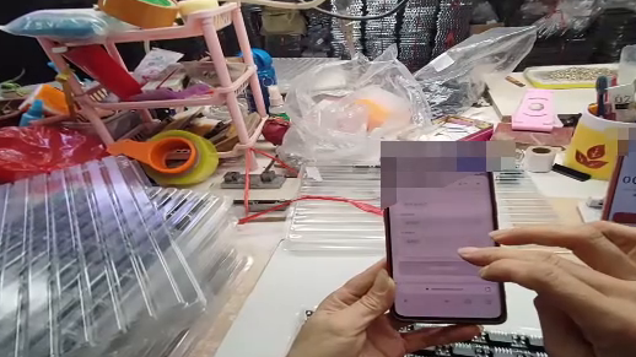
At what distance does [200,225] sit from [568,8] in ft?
9.092

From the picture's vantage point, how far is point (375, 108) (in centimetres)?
69.6

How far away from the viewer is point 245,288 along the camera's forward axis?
0.438 metres

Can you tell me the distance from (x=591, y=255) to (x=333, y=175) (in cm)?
42.6

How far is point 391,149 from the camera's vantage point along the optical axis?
0.940 ft

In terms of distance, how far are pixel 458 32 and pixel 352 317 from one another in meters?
3.304

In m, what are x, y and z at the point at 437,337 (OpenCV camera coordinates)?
(0.082, 0.145, 0.262)

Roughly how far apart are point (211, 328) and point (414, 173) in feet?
0.987

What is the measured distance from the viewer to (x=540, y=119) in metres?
0.727

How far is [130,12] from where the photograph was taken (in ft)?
1.673

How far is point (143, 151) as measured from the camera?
0.652 m

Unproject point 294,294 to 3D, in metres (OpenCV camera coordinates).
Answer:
(-0.025, 0.169, 0.417)

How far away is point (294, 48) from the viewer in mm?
3491

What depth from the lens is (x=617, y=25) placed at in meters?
2.191

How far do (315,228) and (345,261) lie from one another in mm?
73

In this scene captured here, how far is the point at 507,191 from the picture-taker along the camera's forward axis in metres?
0.553

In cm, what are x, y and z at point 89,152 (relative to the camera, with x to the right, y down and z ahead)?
(-42.4, -6.4, 70.4)
